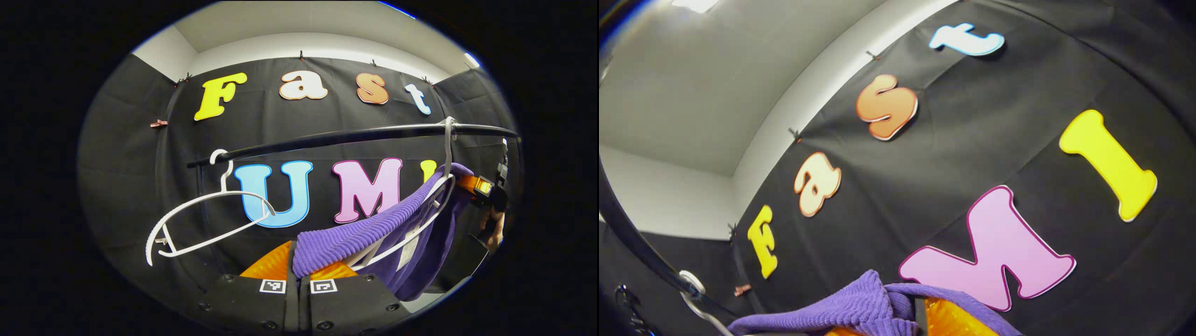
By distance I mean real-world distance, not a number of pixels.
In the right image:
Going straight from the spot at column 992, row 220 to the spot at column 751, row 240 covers 107.2 cm.
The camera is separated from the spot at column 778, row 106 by 173.1 cm.
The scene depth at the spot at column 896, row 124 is 67.0 cm.
